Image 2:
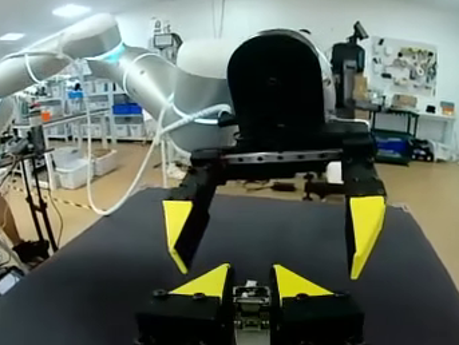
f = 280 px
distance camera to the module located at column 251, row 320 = 0.093 metres
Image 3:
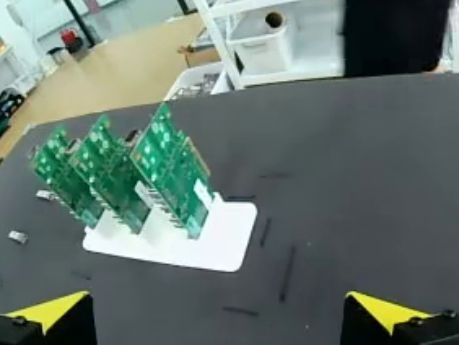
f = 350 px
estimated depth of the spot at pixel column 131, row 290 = 0.348 metres
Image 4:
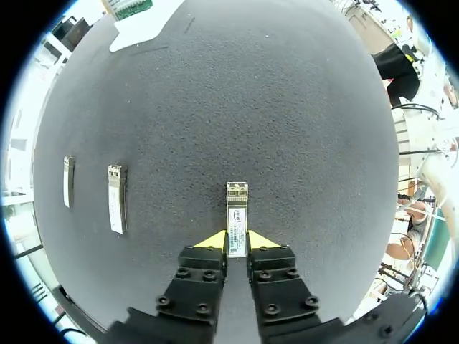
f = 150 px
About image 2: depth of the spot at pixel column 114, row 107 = 4.482 metres
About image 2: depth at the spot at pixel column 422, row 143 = 3.367 metres
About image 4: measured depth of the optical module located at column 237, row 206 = 0.101 metres
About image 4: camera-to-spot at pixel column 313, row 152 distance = 0.115 metres
